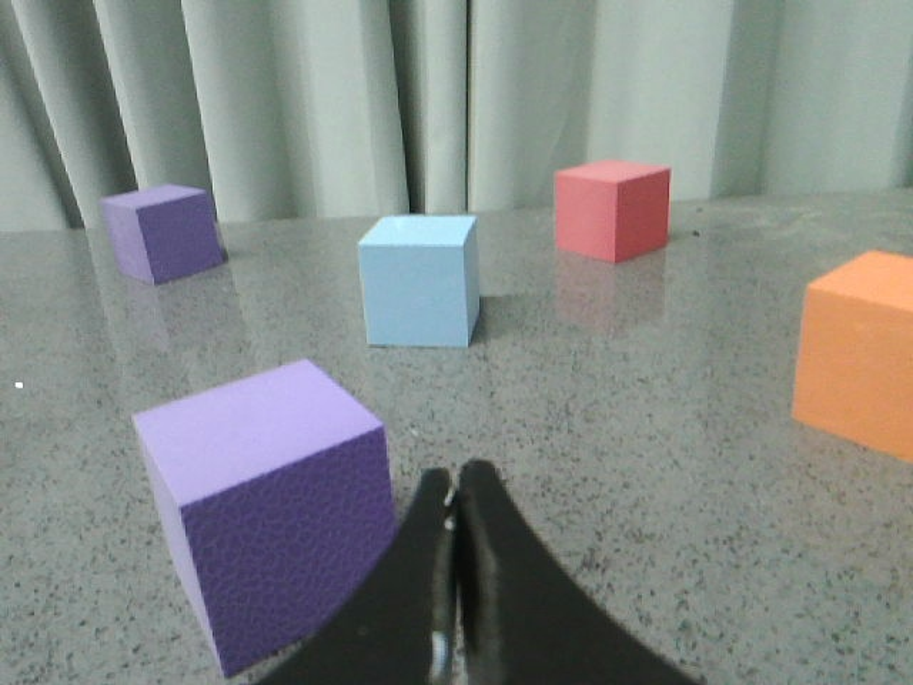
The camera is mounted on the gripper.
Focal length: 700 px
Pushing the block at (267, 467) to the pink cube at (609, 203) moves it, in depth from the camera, farther
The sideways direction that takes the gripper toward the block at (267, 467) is left.
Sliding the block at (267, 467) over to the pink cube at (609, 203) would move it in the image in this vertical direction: up.
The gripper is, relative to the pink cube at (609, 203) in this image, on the left.
